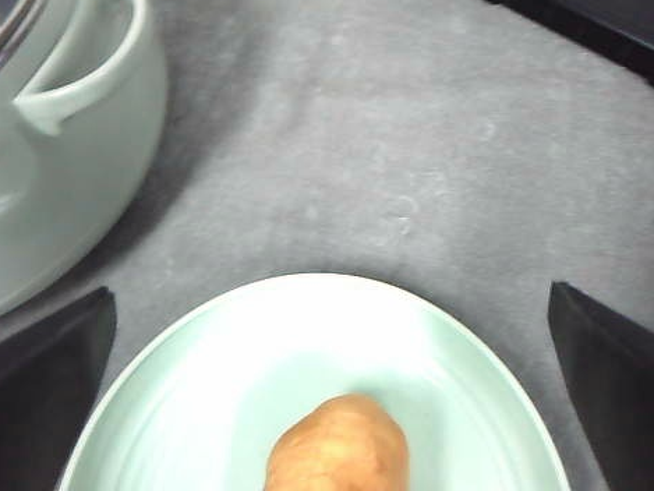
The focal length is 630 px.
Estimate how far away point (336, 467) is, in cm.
22.0
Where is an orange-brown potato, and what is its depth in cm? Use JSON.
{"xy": [346, 448], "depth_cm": 22.4}
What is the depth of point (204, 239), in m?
0.335
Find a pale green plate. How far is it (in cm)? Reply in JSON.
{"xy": [191, 420], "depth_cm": 28.1}
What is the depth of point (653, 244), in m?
0.303
